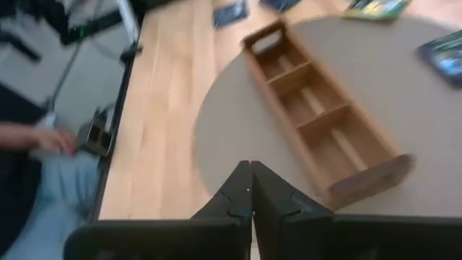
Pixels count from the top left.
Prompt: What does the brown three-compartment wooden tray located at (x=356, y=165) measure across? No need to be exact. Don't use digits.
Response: Three inches.

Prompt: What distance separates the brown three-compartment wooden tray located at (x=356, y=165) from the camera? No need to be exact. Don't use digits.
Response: Ten inches.

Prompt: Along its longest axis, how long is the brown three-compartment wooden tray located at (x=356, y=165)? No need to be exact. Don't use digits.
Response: Nine inches.

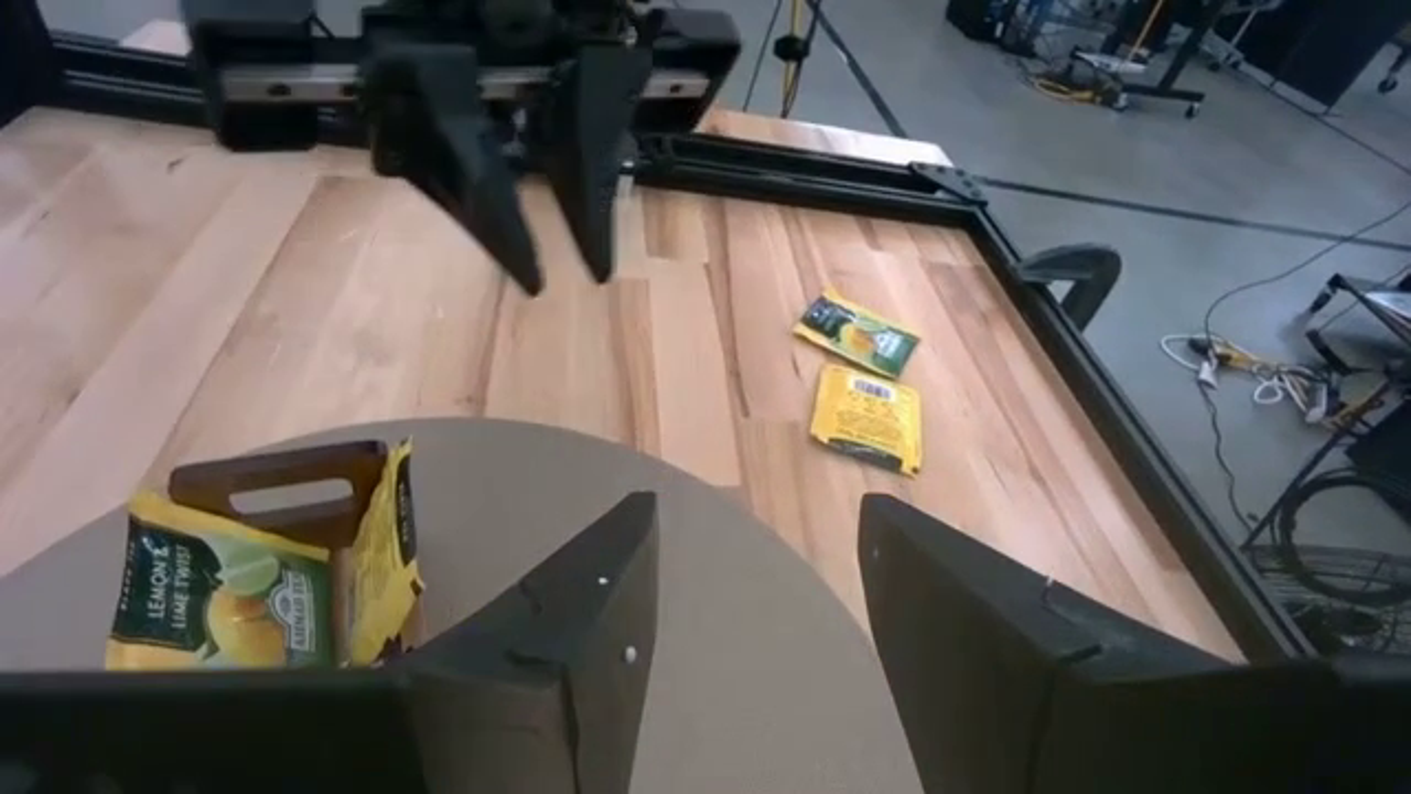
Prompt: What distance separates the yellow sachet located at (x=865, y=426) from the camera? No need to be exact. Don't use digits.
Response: Seventeen inches.

